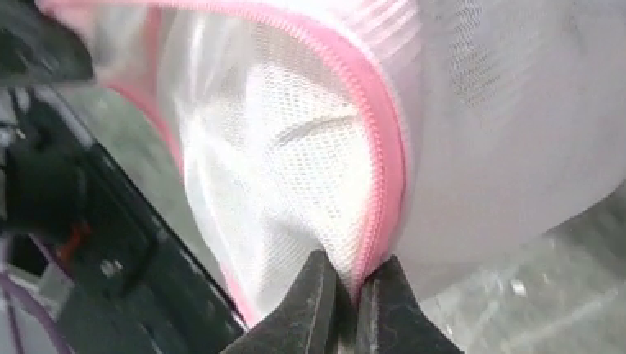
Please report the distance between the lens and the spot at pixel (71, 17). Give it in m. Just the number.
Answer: 0.19
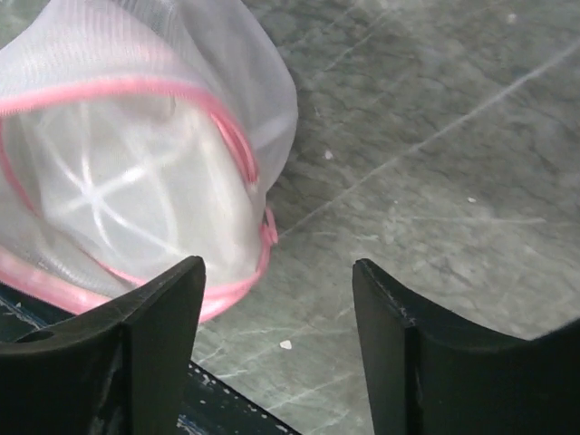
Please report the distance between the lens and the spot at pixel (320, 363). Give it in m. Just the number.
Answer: 0.32
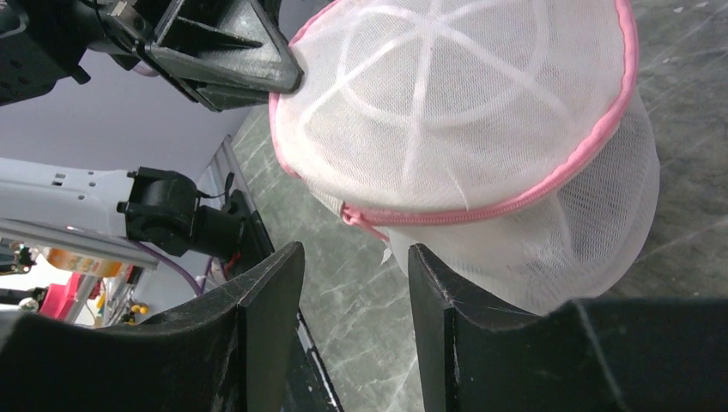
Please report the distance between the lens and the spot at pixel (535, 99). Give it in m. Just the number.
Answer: 0.13
